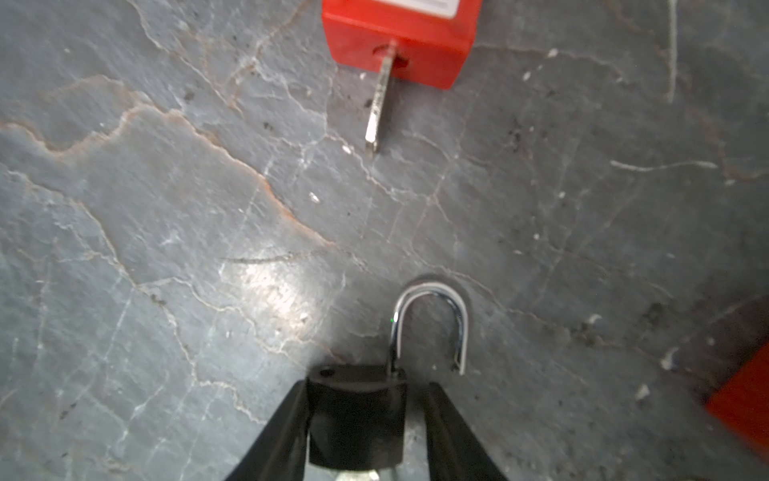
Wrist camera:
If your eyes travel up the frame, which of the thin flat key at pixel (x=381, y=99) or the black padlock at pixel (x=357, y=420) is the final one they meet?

the thin flat key

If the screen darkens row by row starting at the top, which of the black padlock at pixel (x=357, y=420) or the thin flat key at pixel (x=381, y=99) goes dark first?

the thin flat key

